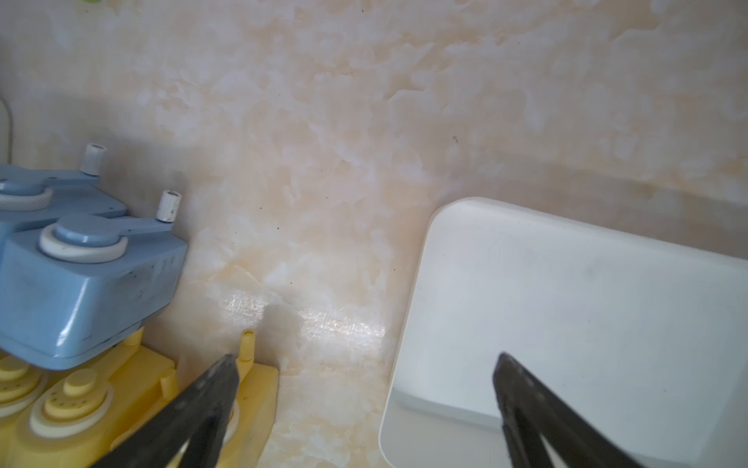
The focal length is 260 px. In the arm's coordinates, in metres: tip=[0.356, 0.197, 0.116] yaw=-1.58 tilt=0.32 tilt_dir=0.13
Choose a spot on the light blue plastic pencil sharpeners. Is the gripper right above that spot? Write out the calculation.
Light blue plastic pencil sharpeners: pixel (92, 296)
Where the gripper would land: (373, 273)
Offset right in the image ≈ -0.151 m
Offset up in the image ≈ 0.008 m (as if seen from straight overhead; perspective puts the point's pixel below the landing spot)
Image right, in the arm's axes = (cos(yaw), sin(yaw)) = (cos(-1.58), sin(-1.58)) = (-0.009, -1.000)
Image up, in the arm's axes = (-sin(yaw), cos(yaw)) = (1.000, -0.009)
Move = offset right * image right + offset up * image up = -0.151 * (-0.009, -1.000) + 0.008 * (1.000, -0.009) = (0.009, 0.151) m
Target = tip + move = (0.356, 0.197) + (0.009, 0.151) = (0.365, 0.348) m
Length of the move = sqrt(0.009^2 + 0.151^2) = 0.151 m
Lined up (within 0.02 m)? 0.151 >= 0.02, so no
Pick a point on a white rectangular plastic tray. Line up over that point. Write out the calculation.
White rectangular plastic tray: pixel (567, 307)
Where the gripper would land: (373, 273)
Offset right in the image ≈ 0.146 m
Offset up in the image ≈ -0.021 m
Image right, in the arm's axes = (cos(yaw), sin(yaw)) = (cos(-1.58), sin(-1.58)) = (-0.009, -1.000)
Image up, in the arm's axes = (-sin(yaw), cos(yaw)) = (1.000, -0.009)
Move = offset right * image right + offset up * image up = 0.146 * (-0.009, -1.000) + (-0.021) * (1.000, -0.009) = (-0.022, -0.146) m
Target = tip + move = (0.356, 0.197) + (-0.022, -0.146) = (0.334, 0.051) m
Length of the move = sqrt((-0.022)^2 + (-0.146)^2) = 0.148 m
Lined up already (within 0.02 m)? 0.148 >= 0.02, so no
